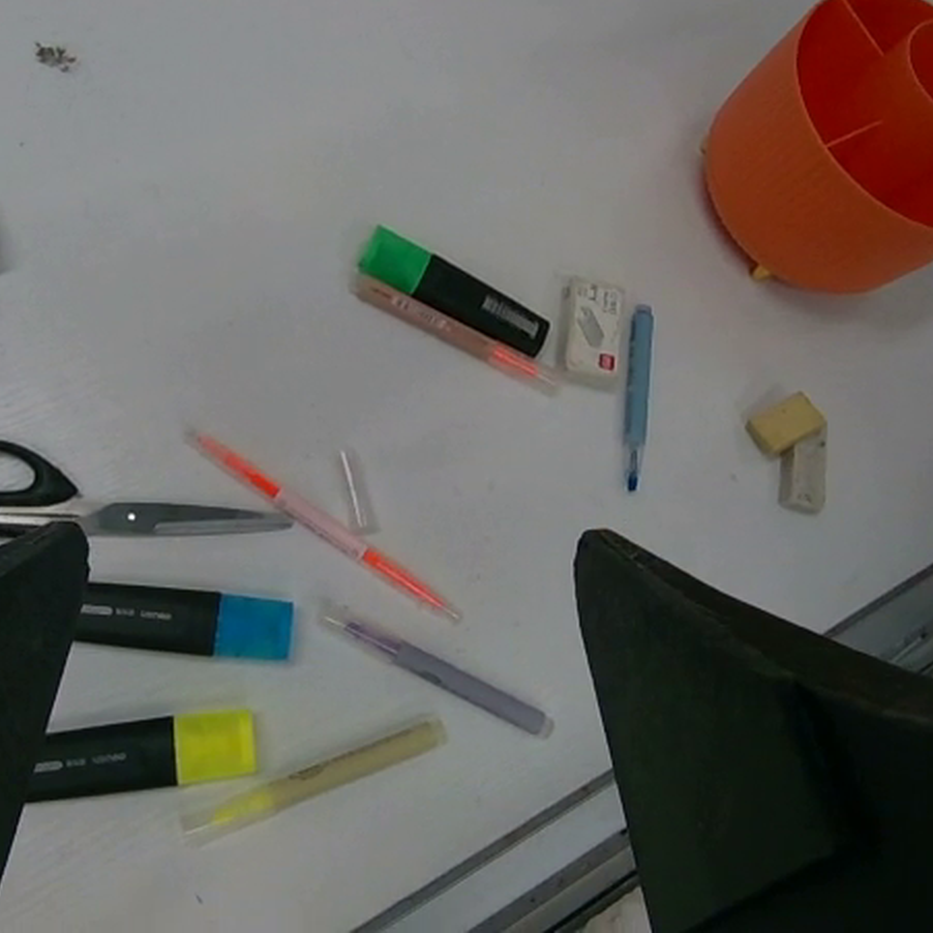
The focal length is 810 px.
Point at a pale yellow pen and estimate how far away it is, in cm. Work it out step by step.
Location: (427, 735)
Edges: (184, 832), (443, 728)
Apparent size = √((443 − 184)² + (832 − 728)²) = 279 px
Physical size ≈ 11.9 cm
Depth = focal length × physical size ÷ apparent size = 810 × 11.9 ÷ 279 = 34.5 cm
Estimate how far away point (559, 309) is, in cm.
43.7
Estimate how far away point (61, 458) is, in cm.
35.9
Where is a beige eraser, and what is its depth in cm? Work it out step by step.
Location: (780, 427)
Edges: (755, 442), (813, 407)
Apparent size = √((813 − 755)² + (442 − 407)²) = 68 px
Physical size ≈ 3.6 cm
Depth = focal length × physical size ÷ apparent size = 810 × 3.6 ÷ 68 = 42.9 cm
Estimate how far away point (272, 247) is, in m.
0.410
